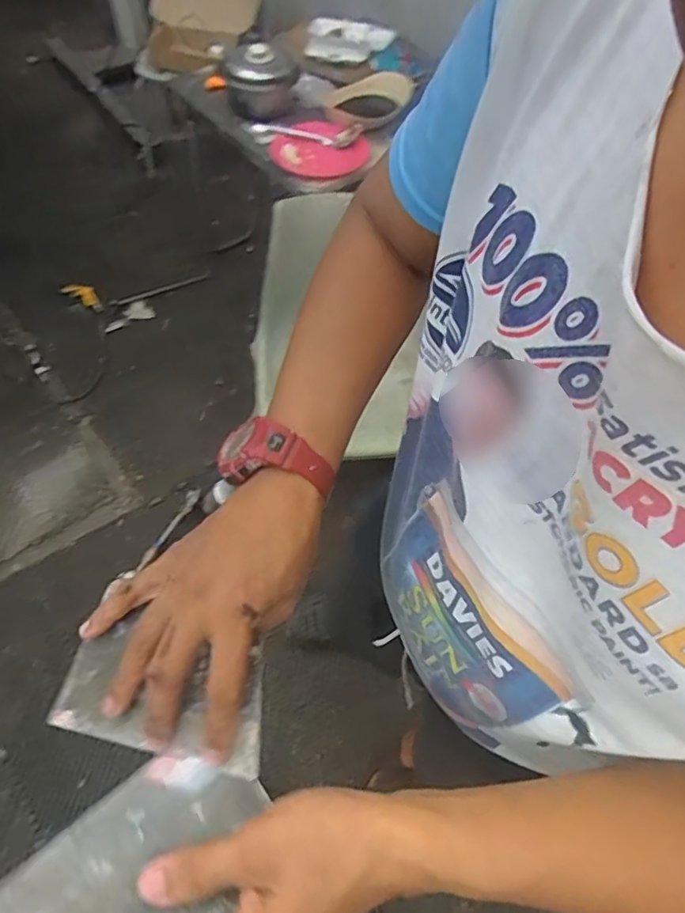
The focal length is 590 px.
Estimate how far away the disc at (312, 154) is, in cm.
154.0
